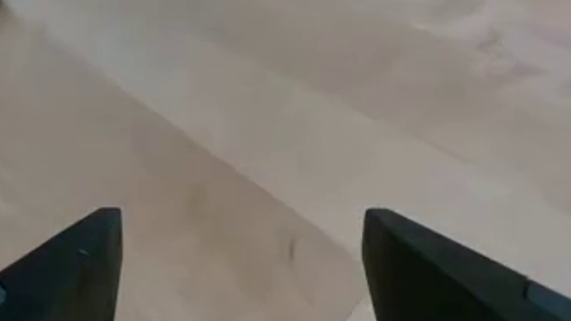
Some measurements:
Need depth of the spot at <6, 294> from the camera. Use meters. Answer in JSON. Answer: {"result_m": 0.066}
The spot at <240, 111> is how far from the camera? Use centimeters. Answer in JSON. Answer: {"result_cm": 23.0}
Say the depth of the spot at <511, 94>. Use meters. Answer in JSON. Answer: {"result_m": 0.203}
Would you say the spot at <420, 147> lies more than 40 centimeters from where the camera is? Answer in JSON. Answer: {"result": false}
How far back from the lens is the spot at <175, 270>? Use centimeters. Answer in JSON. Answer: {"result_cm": 18.6}
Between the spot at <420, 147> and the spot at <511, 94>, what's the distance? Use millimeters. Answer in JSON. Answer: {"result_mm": 36}
